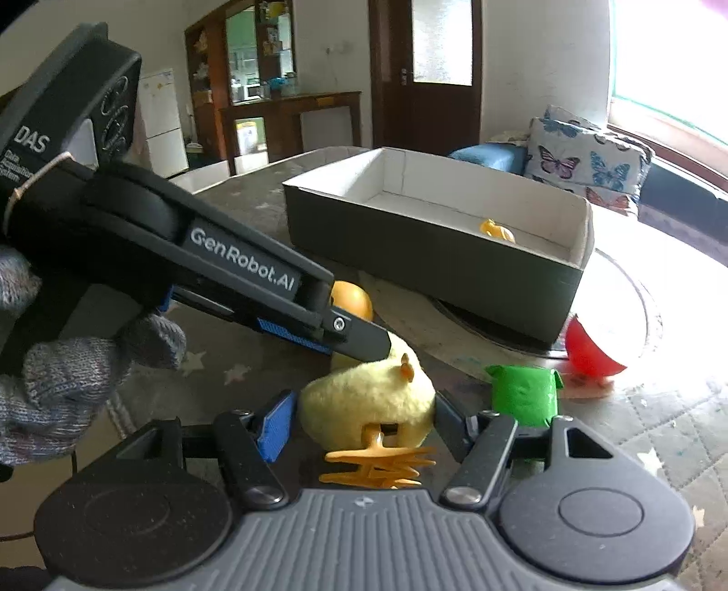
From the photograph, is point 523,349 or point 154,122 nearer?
point 523,349

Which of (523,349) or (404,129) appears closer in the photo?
(523,349)

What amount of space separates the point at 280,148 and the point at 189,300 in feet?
10.51

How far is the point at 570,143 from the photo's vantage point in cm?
122.9

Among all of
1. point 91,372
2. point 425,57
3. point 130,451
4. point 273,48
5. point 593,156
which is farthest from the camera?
point 273,48

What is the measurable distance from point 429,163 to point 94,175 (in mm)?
407

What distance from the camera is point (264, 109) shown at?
1.97 meters

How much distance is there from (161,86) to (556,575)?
4.67 meters

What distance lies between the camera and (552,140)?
1287 millimetres

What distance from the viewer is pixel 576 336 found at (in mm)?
204

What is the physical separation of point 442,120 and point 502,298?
7.719 feet

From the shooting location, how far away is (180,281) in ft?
0.29

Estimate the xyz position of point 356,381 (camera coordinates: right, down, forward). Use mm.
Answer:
(-3, 25, 127)

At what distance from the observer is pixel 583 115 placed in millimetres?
1339

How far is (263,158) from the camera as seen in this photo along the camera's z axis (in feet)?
10.96

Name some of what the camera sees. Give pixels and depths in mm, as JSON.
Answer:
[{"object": "green packet", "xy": [523, 390], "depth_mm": 167}, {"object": "yellow plush chick", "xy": [368, 404], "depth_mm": 121}]

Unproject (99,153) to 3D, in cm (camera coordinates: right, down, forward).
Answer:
(-10.8, -6.6, 9.4)

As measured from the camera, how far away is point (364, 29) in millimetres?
1830
